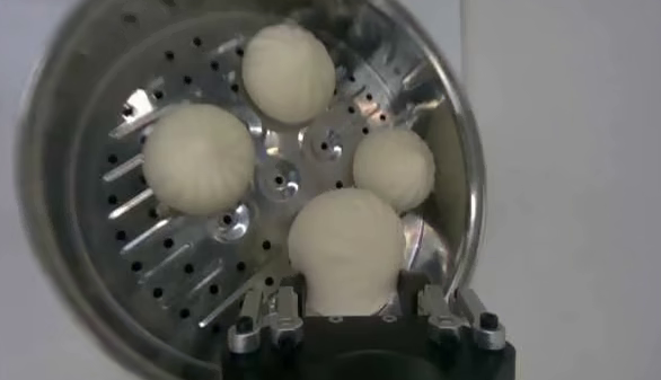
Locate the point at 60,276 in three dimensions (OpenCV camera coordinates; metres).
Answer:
(-0.128, 0.041, 0.176)

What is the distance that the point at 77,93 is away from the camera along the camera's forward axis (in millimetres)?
233

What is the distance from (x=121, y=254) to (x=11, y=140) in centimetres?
22.8

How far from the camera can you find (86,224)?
242 millimetres

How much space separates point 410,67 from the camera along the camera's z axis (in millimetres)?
318

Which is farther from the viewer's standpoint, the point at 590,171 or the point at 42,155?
the point at 590,171

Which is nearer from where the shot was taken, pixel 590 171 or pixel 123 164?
pixel 123 164

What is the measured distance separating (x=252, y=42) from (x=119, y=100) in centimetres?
10.5

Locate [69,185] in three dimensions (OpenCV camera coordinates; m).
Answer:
(-0.166, -0.003, 0.238)

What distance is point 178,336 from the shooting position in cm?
25.2

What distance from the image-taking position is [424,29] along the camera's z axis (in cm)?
29.6

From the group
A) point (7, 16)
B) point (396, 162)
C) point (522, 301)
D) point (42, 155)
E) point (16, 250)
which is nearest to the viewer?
point (42, 155)

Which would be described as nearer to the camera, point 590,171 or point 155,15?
point 155,15

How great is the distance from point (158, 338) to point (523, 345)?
1.380 feet

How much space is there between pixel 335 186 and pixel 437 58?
0.442ft

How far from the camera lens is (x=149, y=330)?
241 millimetres

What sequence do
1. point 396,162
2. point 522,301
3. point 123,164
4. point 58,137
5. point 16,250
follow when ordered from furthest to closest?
point 522,301 → point 16,250 → point 396,162 → point 123,164 → point 58,137

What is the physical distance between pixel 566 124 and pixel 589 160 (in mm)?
56

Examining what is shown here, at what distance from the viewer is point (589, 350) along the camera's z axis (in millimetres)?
406

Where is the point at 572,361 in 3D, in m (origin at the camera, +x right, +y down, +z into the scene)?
(0.273, 0.193, 0.407)

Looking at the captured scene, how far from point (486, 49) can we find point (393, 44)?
344mm

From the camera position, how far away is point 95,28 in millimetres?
215

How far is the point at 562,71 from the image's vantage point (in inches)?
18.99
